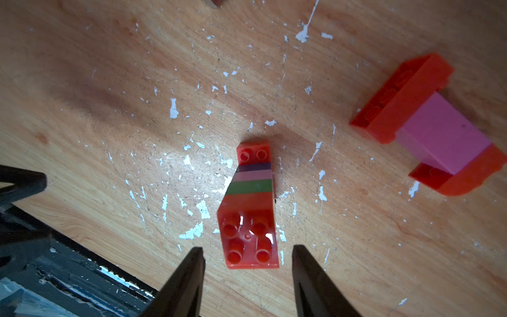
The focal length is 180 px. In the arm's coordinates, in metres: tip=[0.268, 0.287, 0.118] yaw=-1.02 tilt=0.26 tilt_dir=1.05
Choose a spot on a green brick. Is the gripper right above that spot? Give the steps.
Green brick: pixel (252, 186)
Going straight down, the gripper lands at: (252, 239)
Error right in the image ≈ -0.003 m
Error up in the image ≈ 0.020 m
Image right, in the arm's axes = (cos(yaw), sin(yaw)) = (cos(-1.02), sin(-1.02)) = (0.523, -0.852)
Image up, in the arm's axes = (-sin(yaw), cos(yaw)) = (0.852, 0.523)
Move = error right * image right + error up * image up = -0.003 * (0.523, -0.852) + 0.020 * (0.852, 0.523) = (0.015, 0.013) m
Goal = tip + move = (0.268, 0.287) + (0.015, 0.013) = (0.283, 0.300) m
Distance to move = sqrt(0.015^2 + 0.013^2) = 0.01985 m
Lined up (within 0.02 m)? 0.01985 < 0.02, so yes
